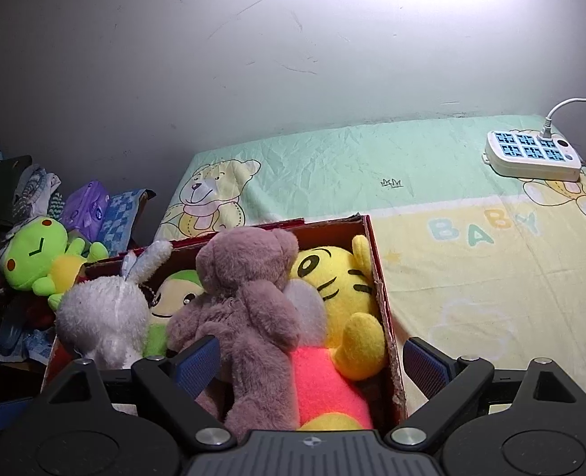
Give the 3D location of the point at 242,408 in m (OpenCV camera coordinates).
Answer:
(-0.028, 0.091, 0.162)

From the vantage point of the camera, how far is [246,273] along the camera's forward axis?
0.687 feet

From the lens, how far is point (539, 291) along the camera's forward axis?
1.007 ft

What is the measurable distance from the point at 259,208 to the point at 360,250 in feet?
0.937

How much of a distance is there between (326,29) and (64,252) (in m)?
0.579

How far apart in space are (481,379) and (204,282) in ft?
0.599

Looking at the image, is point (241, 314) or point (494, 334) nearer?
point (241, 314)

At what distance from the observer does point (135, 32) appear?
0.496 metres

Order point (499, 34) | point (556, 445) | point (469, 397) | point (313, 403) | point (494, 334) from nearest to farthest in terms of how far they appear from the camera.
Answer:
1. point (556, 445)
2. point (469, 397)
3. point (313, 403)
4. point (494, 334)
5. point (499, 34)

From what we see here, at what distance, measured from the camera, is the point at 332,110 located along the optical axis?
61.8 cm

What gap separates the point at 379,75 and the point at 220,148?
349 mm

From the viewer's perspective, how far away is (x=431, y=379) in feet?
0.335

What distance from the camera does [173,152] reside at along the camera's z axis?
2.290 ft

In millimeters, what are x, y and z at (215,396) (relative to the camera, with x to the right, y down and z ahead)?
(-51, 101, 194)

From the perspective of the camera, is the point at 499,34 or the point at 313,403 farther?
the point at 499,34

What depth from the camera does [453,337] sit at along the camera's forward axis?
0.995 feet

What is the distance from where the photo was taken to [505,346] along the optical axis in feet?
0.915
